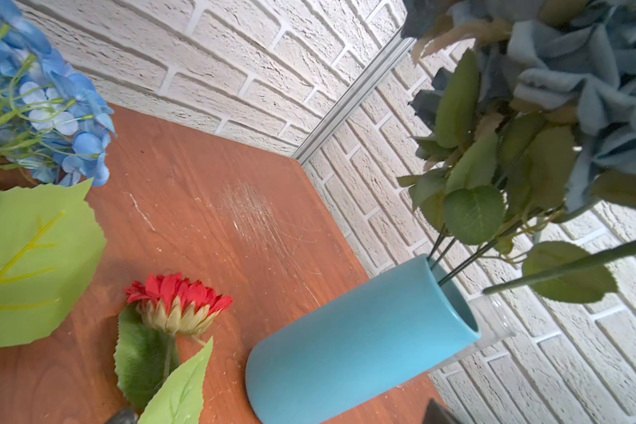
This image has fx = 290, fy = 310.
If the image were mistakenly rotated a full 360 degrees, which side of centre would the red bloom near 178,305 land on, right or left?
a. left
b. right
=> a
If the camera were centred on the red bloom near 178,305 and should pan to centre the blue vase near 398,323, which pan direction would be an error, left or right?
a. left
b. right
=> a
